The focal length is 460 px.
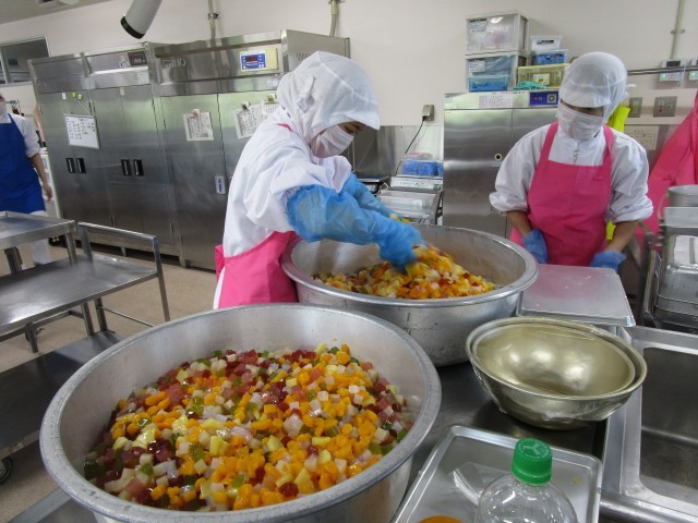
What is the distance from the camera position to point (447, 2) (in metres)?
3.78

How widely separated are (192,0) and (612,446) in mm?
5667

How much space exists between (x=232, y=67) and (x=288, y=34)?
0.66 metres

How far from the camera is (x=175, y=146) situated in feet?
15.2

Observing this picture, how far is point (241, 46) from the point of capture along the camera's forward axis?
3918 mm

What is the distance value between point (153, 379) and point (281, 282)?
1.65 feet

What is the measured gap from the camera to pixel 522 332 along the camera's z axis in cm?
104

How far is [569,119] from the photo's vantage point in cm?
188

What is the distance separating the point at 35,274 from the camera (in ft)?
9.16

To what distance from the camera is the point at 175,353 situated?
105 centimetres

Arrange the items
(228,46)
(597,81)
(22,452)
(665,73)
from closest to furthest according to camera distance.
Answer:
1. (597,81)
2. (22,452)
3. (665,73)
4. (228,46)

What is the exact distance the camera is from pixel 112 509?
0.55 metres

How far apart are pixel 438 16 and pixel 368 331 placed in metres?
3.65

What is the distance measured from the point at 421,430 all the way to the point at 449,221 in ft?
10.7

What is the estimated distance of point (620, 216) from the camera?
2021mm

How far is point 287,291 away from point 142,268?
1.75 metres

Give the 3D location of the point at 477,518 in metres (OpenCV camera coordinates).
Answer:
(0.18, 0.36, 0.65)

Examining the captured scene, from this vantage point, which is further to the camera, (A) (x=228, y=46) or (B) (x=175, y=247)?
(B) (x=175, y=247)

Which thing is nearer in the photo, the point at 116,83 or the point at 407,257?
the point at 407,257

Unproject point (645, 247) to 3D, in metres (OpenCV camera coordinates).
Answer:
(1.45, -0.07, 2.26)

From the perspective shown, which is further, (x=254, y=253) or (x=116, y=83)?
(x=116, y=83)

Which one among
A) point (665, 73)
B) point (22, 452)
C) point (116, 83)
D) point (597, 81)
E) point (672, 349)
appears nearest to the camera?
point (672, 349)

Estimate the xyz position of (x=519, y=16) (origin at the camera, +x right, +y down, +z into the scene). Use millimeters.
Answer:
(1160, -1663, 3137)
